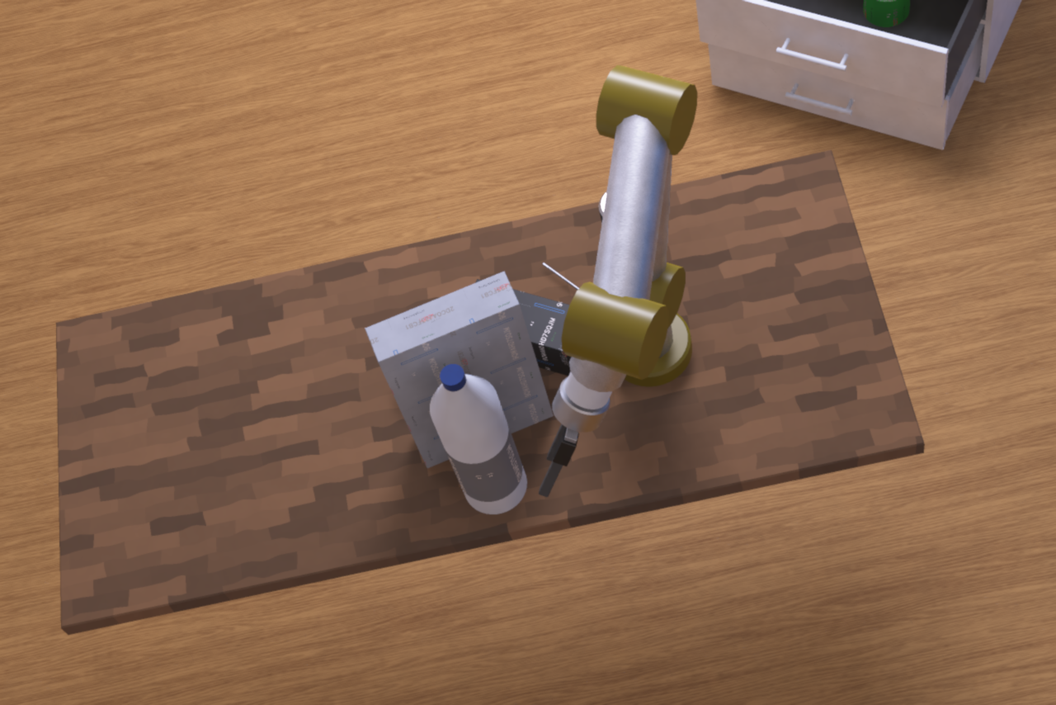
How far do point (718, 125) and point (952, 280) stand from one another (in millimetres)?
573

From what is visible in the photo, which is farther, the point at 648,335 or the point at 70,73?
the point at 70,73

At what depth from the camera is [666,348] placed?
7.822 feet

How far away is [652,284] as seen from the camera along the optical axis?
2245 millimetres

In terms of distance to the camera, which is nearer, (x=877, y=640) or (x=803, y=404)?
(x=803, y=404)

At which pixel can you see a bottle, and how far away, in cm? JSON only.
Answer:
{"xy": [478, 441], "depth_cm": 216.8}

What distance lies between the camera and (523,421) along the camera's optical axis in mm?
2392

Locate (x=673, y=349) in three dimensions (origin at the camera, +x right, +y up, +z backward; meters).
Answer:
(0.202, 0.004, -2.394)

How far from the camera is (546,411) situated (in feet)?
7.852

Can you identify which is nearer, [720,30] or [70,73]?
[720,30]

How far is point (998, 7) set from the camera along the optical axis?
3245 millimetres

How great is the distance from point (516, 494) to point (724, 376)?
338 millimetres

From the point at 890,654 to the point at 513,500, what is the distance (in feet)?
2.769

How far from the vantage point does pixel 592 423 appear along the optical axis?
81.16 inches

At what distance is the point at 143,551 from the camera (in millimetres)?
2404

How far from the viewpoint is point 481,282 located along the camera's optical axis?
7.154 ft

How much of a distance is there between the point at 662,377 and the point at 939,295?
964mm

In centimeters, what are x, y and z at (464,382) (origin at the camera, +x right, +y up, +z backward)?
(-7.7, -3.7, -211.1)
